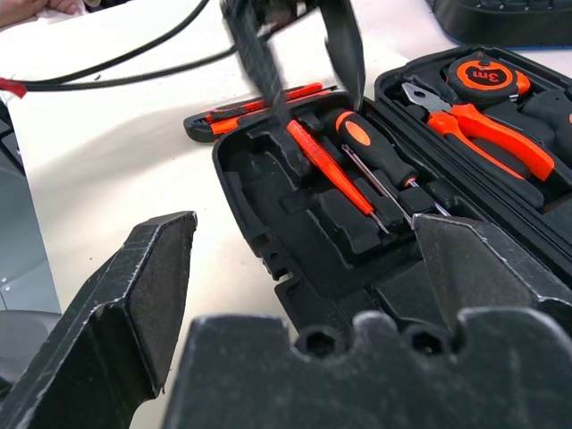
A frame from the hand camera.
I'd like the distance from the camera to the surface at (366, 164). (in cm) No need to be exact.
Around 26cm.
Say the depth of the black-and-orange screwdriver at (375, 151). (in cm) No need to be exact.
Roughly 26cm from the viewpoint.
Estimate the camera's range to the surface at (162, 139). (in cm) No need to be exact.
Roughly 32cm.
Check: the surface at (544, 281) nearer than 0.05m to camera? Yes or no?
no
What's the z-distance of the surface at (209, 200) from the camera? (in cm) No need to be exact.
It's about 27cm away.
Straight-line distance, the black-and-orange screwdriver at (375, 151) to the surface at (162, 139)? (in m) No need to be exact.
Roughly 0.19m in a straight line.
